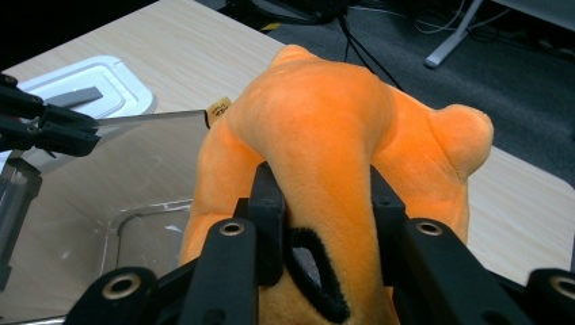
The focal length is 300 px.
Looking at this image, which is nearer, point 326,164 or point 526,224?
point 326,164

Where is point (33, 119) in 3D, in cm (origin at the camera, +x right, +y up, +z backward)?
(-21.2, 3.5, -24.4)

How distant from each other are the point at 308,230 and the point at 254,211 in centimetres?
1.4

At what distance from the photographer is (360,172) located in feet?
0.249

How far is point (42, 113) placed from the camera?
0.242 meters

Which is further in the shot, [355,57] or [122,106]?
[355,57]

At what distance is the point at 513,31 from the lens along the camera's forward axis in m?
1.867

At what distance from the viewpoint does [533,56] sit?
1726 millimetres

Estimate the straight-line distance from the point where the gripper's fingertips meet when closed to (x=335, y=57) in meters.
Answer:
1.585

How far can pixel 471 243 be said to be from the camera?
349 millimetres

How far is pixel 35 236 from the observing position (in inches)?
12.64

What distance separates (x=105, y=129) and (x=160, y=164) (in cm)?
12.3

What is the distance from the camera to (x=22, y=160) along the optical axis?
9.20 inches

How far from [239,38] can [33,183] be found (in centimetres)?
42.0

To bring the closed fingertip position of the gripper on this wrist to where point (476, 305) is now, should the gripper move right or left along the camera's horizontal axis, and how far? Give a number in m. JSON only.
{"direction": "right", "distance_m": 0.022}

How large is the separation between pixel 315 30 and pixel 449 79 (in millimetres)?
784

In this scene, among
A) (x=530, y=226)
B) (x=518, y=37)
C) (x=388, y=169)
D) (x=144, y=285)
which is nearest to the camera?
(x=144, y=285)

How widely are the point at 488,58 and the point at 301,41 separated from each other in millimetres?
1083

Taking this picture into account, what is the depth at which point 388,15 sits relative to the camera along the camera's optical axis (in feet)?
6.135

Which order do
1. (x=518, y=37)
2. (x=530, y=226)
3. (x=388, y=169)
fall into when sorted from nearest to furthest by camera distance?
(x=388, y=169)
(x=530, y=226)
(x=518, y=37)

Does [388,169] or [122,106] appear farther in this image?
[122,106]

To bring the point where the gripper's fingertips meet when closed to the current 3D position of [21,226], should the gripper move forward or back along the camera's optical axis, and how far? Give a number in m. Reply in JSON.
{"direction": "forward", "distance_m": 0.111}

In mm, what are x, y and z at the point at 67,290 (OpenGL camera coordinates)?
(-220, -129, -293)

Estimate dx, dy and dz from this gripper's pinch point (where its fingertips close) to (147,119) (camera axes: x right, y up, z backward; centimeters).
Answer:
(-13.3, 4.4, -14.8)

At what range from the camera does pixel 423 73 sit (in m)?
1.558

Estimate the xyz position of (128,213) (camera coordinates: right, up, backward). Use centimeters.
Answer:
(-18.6, -6.0, -34.3)

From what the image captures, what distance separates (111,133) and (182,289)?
256 mm
